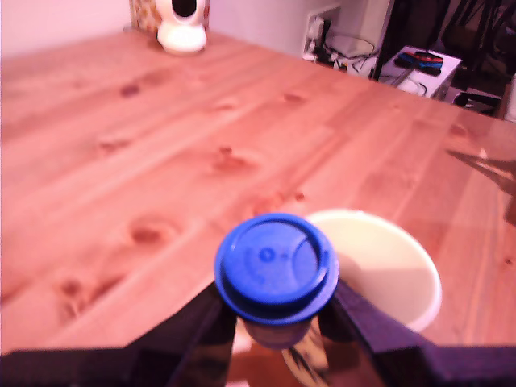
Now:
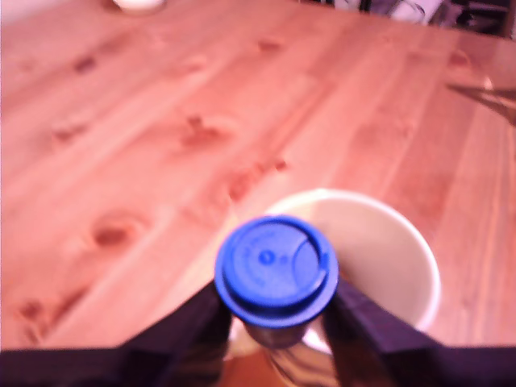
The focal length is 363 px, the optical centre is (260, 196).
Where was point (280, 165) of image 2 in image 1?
[299, 196]
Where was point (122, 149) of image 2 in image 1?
[159, 165]
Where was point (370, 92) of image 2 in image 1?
[380, 147]
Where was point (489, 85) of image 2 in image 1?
[484, 155]
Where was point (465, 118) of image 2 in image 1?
[461, 179]
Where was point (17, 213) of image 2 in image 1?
[62, 206]
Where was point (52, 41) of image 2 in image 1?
[101, 67]
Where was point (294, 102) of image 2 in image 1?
[313, 147]
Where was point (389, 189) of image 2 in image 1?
hidden
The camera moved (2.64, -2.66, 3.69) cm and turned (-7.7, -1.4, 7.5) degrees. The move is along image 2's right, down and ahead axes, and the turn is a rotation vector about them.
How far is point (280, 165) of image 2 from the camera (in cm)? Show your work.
In image 1: (299, 196)
Lens distortion: small
With the camera's turn undone = (299, 196) rotated by (7.7, 1.4, -7.5) degrees = (305, 141)
Shift in x = 305 - 280 = 25 px
Pixels from centre = 305 - 260 = 45 px
Depth = (focal length * move right - pixels from centre * move ahead) / shift = (363 * 2.64 - 45 * 3.69) / 25 = (958.32 - 166.05) / 25 = 792.27 / 25 = 31.7 cm
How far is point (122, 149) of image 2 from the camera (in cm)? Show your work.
In image 1: (159, 165)
Lens distortion: small
With the camera's turn undone = (159, 165) rotated by (7.7, 1.4, -7.5) degrees = (160, 129)
Shift in x = 160 - 122 = 38 px
Pixels from centre = 160 - 260 = -100 px
Depth = (focal length * move right - pixels from centre * move ahead) / shift = (363 * 2.64 - (-100) * 3.69) / 38 = (958.32 - (-369)) / 38 = 1327.32 / 38 = 34.9 cm
